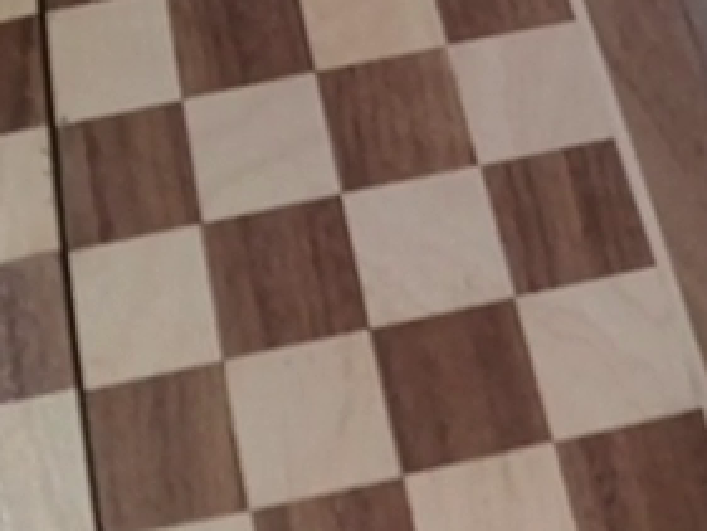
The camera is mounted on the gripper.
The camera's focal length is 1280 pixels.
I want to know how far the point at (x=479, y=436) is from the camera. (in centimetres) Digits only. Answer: 24.5
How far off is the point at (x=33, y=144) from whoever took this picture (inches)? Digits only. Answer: 10.9
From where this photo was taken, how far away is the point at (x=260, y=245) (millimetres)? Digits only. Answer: 264
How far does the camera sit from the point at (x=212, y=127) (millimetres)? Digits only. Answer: 276
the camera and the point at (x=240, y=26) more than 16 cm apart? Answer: Yes.
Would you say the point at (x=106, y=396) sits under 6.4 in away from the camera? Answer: No.
